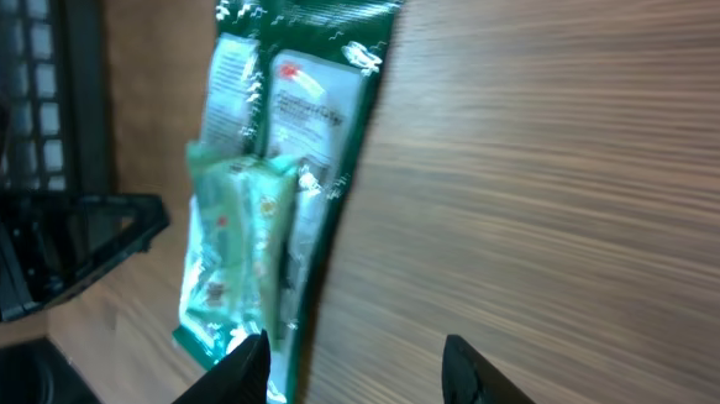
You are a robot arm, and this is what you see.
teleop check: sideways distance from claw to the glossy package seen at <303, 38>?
left: 3.0 centimeters
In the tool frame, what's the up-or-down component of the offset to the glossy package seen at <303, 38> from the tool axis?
up: 6.4 centimeters
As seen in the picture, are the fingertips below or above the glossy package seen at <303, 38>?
below
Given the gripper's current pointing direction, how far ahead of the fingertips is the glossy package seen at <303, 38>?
~17.1 centimeters
